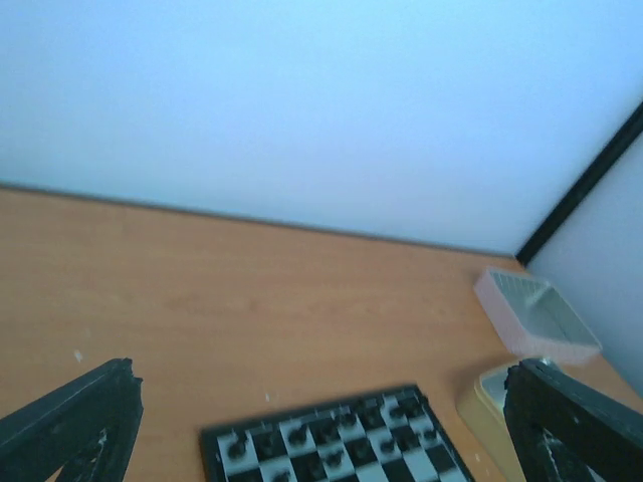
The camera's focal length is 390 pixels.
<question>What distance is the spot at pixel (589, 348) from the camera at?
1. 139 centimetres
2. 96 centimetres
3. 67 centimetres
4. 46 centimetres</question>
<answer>3</answer>
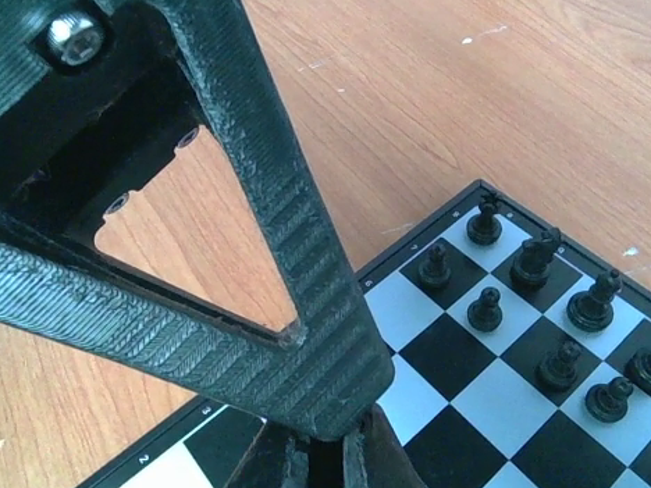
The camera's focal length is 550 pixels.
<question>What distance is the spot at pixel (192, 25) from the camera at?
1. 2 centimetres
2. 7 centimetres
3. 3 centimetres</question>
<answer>2</answer>
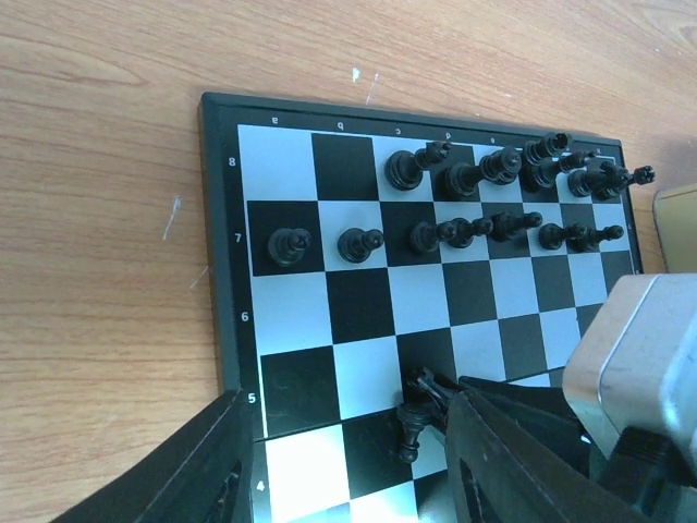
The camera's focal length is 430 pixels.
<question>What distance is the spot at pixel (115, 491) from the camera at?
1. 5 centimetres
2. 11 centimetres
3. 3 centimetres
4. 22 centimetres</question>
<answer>1</answer>
